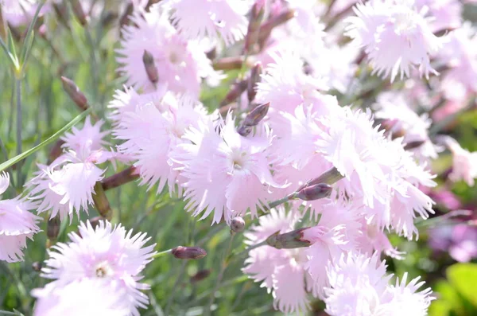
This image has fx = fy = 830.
**Question:** Does the width of the pink carnation at <225, 169> exceed 0.7 inches?
[1] No [2] Yes
**Answer:** [2]

**Question:** Teleop here, how wide is the pointed bud at <288, 239> so I can set the jaws?
**Answer:** 0.2 inches

